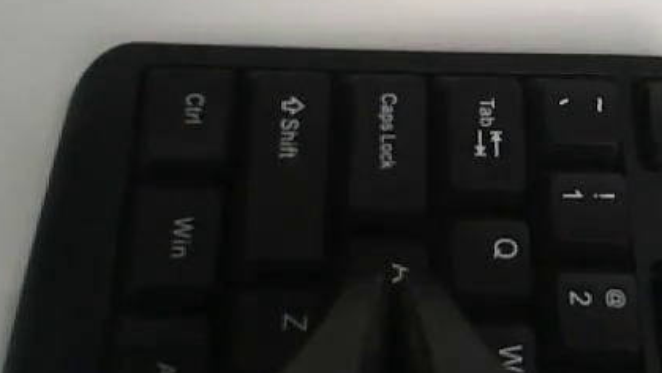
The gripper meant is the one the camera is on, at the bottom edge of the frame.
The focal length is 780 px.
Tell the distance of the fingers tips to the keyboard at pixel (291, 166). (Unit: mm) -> It measures 43 mm.
